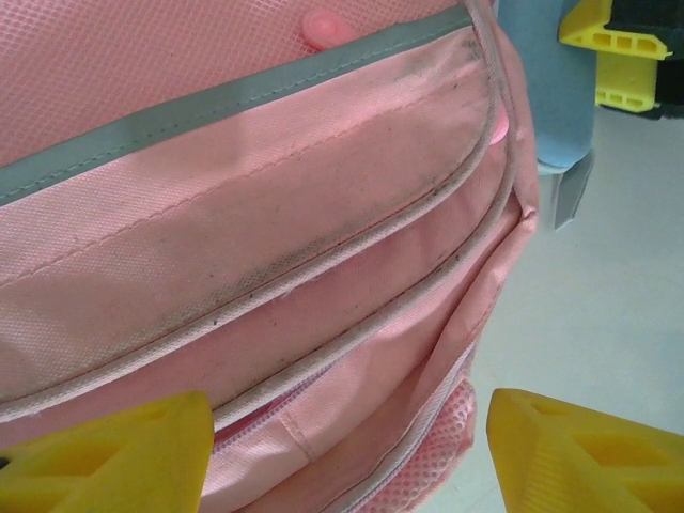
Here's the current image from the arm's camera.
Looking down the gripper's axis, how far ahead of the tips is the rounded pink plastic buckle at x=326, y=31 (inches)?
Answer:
3.4 inches.
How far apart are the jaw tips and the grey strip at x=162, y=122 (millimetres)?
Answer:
91 millimetres.
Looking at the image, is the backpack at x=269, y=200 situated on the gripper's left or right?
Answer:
Left.
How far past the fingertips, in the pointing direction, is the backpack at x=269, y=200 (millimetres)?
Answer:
51 millimetres.
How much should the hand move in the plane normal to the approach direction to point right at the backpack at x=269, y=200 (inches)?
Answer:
0.9 inches to the left, then 1.2 inches up.
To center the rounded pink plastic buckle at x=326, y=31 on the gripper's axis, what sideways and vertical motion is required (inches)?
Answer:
0.3 inches to the left, then 3.0 inches up.
